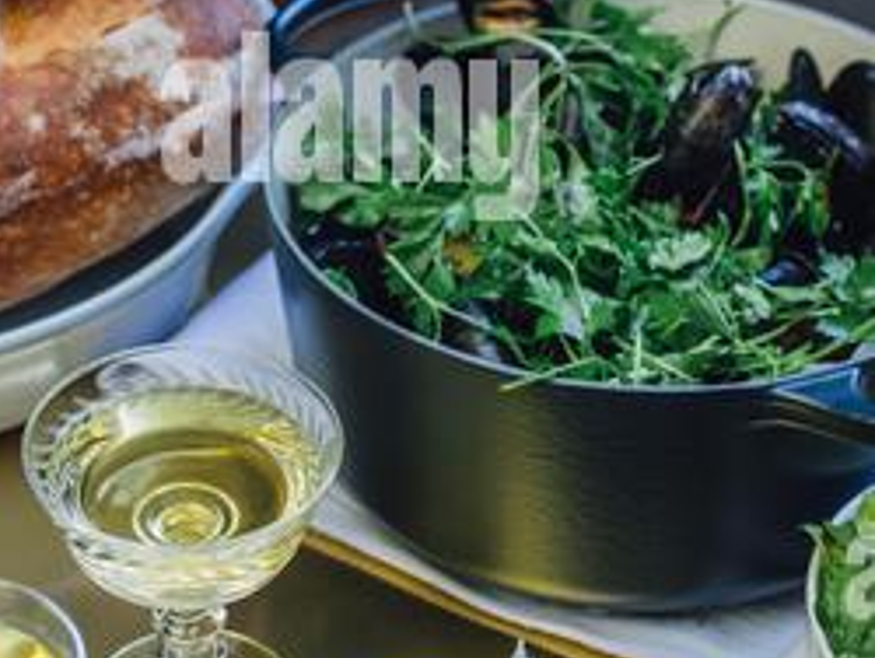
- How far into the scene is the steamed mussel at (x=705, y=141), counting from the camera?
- 114.4 cm
